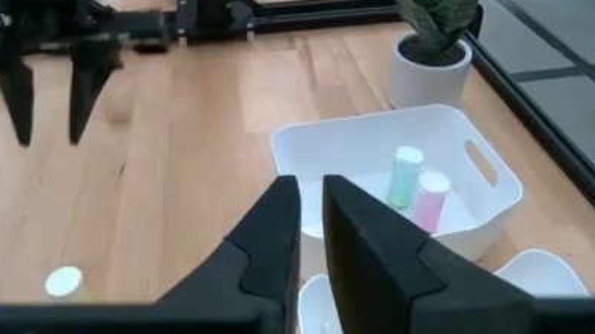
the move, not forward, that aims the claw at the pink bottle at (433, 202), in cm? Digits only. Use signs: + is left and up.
[-13.5, -17.0]
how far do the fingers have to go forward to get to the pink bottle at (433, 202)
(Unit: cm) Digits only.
28.1
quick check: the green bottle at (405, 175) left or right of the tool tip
right
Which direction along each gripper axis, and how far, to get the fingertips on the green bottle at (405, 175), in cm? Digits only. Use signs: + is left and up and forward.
[-11.8, -16.0, 31.2]
